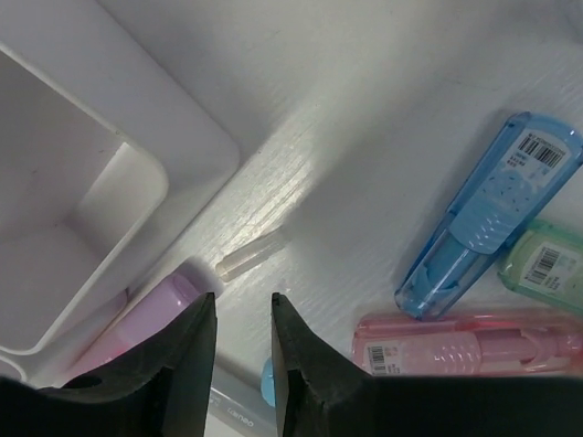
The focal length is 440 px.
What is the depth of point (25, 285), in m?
0.170
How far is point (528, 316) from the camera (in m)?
0.163
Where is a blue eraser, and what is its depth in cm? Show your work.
Position in the image: (493, 215)
Opposite edges: (400, 309), (562, 121)
Apparent size = √((562 - 400)² + (309 - 121)²) = 248 px
Real size ≈ 8.4 cm
Distance = focal length · real size / apparent size = 440 · 8.4 / 248 = 14.9 cm
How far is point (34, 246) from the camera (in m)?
0.186
